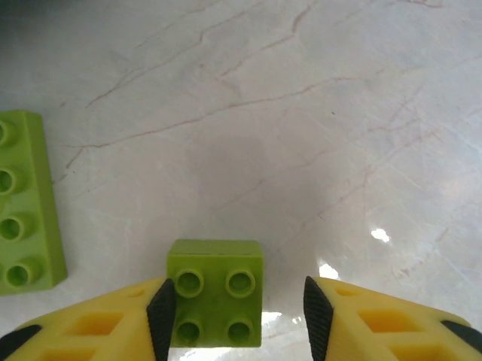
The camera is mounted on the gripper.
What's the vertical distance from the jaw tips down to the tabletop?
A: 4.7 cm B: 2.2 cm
B
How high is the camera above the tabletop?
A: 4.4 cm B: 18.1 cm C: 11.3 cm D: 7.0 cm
C
